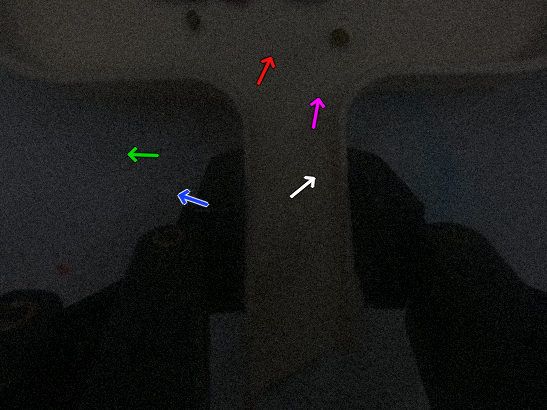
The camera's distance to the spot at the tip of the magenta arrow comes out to 0.099 metres.
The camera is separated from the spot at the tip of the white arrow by 0.096 metres.
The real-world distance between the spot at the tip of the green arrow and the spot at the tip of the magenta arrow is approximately 0.058 metres.
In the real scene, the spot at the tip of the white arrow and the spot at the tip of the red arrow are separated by 0.035 metres, point to point.
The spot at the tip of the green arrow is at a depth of 0.110 metres.
